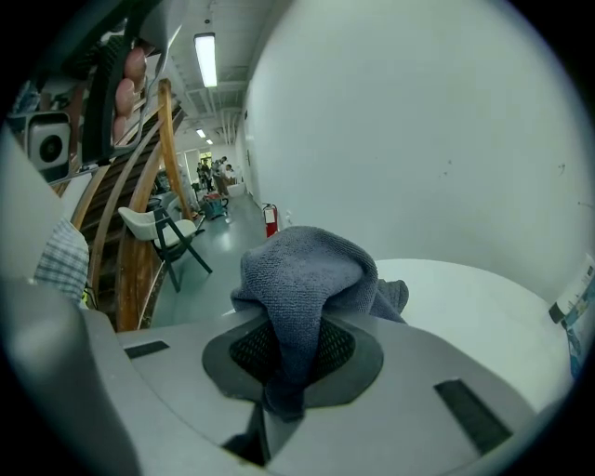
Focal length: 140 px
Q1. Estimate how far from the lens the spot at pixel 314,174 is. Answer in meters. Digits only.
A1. 0.689

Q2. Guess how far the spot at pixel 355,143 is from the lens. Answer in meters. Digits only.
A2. 0.411

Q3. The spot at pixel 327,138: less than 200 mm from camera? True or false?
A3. false

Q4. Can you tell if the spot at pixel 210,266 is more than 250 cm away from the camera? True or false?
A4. false

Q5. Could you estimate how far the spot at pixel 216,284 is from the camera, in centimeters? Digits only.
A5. 111.3

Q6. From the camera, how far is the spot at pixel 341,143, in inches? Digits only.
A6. 18.4

